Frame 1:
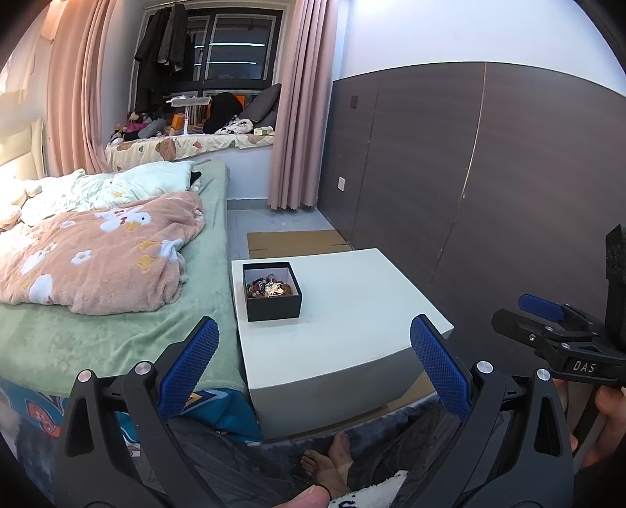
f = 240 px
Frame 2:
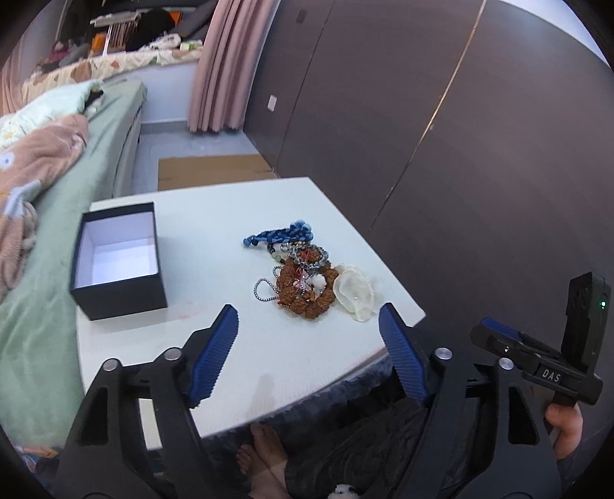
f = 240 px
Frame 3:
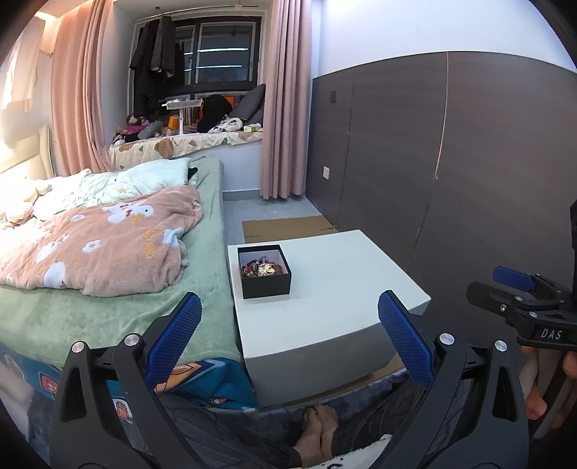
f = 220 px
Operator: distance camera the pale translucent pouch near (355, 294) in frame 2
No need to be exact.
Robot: ~30cm
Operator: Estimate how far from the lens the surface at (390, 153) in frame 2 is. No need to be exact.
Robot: ~72cm
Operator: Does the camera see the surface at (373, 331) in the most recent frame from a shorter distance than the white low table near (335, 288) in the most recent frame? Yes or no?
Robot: yes
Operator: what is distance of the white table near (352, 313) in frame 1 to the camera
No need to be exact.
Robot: ~51cm
